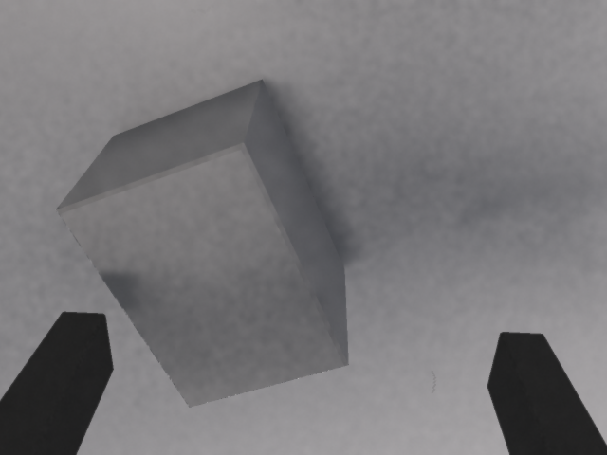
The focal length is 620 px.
Is the gap between the camera and the block at [215, 247] smaller than 8 centimeters? Nope.
What's the depth to the surface at [251, 217]? About 11.0 centimeters.
What's the camera depth reading for the surface at [260, 307]? About 12.0 centimeters.
Roughly how far is the block at [215, 247] from the surface at [195, 280] in the actual scene? About 0.9 centimeters.
Which one is less deep in the scene, the surface at [25, 315] or the surface at [52, 9]? The surface at [52, 9].
Based on this photo, what's the distance between the surface at [185, 356] and the surface at [260, 307]? About 2.1 centimeters.
What's the distance between the surface at [251, 217] and the surface at [52, 9]? About 6.4 centimeters.
